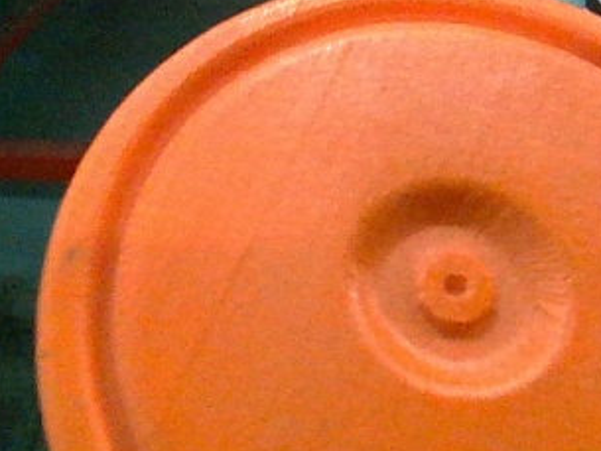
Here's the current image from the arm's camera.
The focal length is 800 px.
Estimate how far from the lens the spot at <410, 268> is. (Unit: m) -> roughly 0.069 m
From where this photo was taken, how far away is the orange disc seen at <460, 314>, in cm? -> roughly 6.9 cm
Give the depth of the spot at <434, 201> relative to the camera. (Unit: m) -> roughly 0.069 m
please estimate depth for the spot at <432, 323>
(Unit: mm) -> roughly 69 mm
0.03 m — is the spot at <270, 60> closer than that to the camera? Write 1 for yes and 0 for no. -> 0
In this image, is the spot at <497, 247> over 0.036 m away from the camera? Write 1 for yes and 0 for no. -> 1
